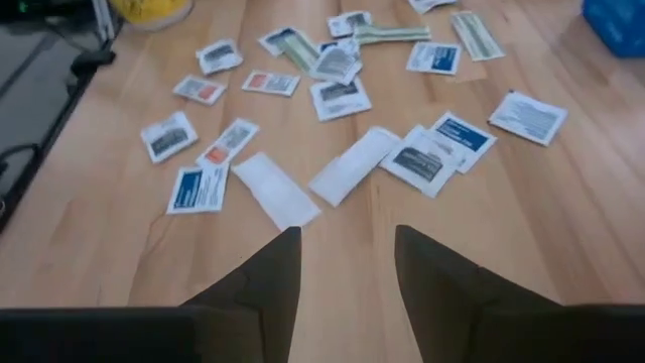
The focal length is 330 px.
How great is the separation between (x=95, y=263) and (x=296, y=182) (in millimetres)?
176

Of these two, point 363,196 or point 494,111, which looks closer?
point 363,196

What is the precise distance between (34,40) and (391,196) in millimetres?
620

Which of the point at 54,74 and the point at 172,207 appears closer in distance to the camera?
the point at 172,207

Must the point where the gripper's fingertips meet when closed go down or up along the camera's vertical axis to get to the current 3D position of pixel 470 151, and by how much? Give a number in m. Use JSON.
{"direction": "up", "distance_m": 0.044}

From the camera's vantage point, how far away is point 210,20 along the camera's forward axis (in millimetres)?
464

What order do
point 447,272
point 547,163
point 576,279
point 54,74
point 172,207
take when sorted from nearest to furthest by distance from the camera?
point 447,272
point 576,279
point 547,163
point 172,207
point 54,74

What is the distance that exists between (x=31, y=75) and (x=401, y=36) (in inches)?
19.85

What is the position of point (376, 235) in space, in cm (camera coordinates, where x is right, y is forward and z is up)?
(4.2, 24.0, -3.9)

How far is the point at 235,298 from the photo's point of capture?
59mm

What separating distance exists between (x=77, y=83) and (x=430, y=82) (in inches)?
17.36

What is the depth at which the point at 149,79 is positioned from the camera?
1.319ft

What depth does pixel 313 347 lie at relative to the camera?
204 mm

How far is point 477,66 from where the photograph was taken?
33.0 cm

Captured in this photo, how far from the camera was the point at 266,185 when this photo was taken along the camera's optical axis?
0.923 feet

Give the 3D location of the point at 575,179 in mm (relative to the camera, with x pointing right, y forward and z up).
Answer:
(192, 242, 2)

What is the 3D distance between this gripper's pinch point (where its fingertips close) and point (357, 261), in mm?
129

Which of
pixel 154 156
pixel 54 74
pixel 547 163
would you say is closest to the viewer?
pixel 547 163

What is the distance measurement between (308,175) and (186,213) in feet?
0.356

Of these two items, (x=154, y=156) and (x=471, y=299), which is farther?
(x=154, y=156)

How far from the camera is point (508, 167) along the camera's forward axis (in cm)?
25.7

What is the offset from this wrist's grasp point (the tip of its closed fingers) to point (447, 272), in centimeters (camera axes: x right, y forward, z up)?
(1.8, -3.8, -0.1)

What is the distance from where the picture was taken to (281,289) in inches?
2.83

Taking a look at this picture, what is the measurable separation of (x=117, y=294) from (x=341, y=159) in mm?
204

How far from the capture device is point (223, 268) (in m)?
0.244

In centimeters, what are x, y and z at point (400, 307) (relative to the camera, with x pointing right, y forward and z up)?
(5.2, 21.0, -8.0)

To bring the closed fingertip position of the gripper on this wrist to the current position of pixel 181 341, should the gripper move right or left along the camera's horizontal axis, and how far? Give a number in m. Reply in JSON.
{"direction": "left", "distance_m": 0.026}
